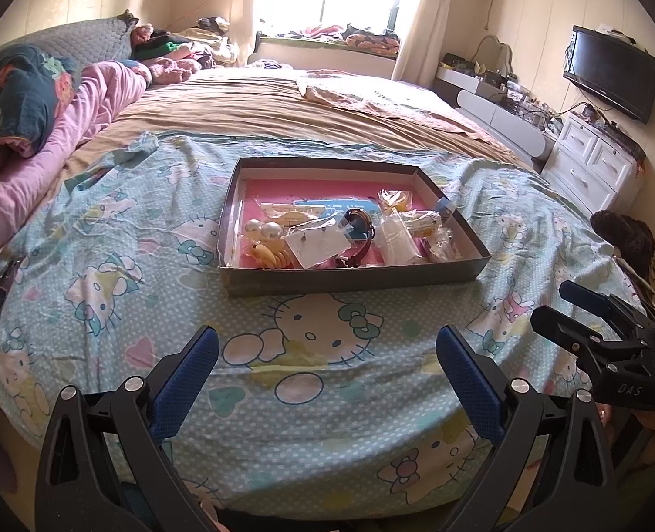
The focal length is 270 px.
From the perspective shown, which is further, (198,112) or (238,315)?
(198,112)

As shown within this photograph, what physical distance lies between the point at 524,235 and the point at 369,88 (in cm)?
112.2

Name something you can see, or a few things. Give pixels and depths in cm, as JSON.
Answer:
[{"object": "yellow ridged hair clip", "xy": [270, 257], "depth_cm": 25.6}, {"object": "dark brown-strapped wristwatch", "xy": [361, 228], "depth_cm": 32.5}, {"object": "mint cartoon-cat bedsheet", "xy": [318, 396], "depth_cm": 19.1}]

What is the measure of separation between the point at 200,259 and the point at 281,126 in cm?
46.2

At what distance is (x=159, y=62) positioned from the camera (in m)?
1.037

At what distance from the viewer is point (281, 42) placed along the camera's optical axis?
6.586ft

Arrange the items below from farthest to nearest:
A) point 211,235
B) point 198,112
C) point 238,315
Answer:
point 198,112, point 211,235, point 238,315

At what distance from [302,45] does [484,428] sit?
3.053 metres

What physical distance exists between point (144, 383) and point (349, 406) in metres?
0.161

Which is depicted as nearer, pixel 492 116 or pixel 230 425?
pixel 230 425

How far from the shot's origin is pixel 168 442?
148mm

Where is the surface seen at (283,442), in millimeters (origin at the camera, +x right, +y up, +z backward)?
(-32, -130, -164)

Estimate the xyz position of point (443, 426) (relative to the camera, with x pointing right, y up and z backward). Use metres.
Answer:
(0.095, -0.133, -0.178)

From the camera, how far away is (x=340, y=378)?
202 mm

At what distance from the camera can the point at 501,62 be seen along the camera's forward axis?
1.697 metres

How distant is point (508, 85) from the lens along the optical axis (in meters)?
1.532

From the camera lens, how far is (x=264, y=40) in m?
1.957

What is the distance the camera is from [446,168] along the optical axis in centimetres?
52.9
